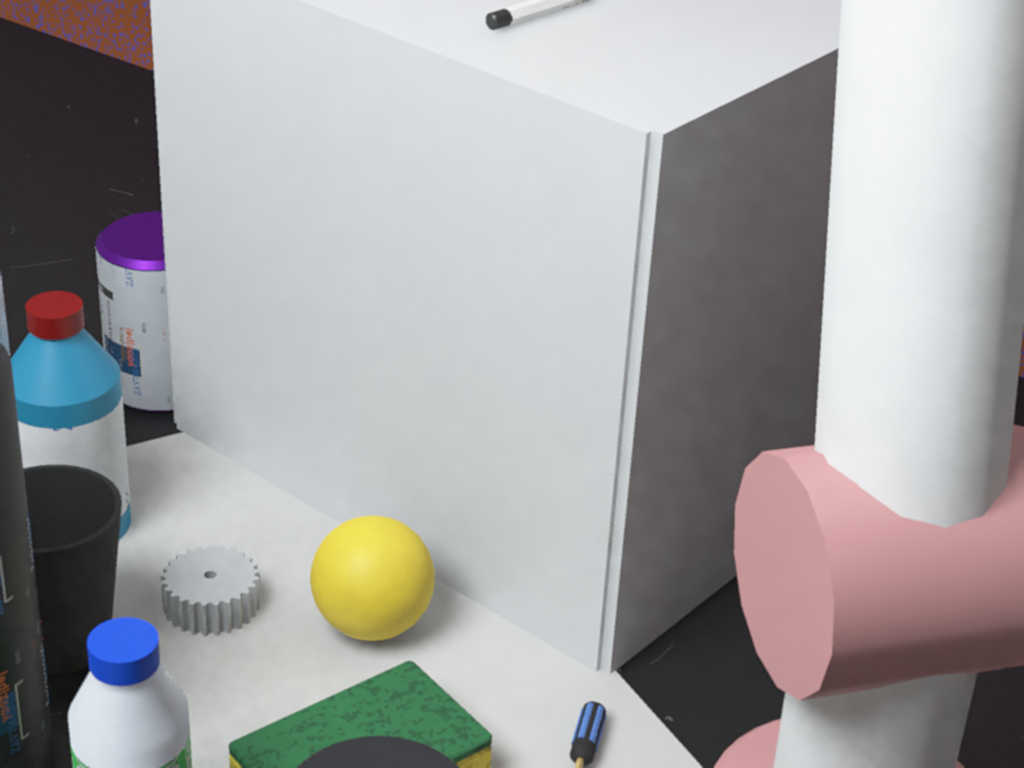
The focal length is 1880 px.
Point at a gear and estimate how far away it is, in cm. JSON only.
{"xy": [210, 590], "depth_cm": 101.2}
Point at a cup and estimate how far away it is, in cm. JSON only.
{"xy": [75, 566], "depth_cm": 93.8}
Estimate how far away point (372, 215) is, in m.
0.979
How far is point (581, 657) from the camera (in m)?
1.006
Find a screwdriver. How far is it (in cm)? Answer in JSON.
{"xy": [587, 733], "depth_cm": 94.4}
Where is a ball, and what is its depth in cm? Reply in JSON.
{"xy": [372, 577], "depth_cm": 97.5}
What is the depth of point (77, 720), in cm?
81.2
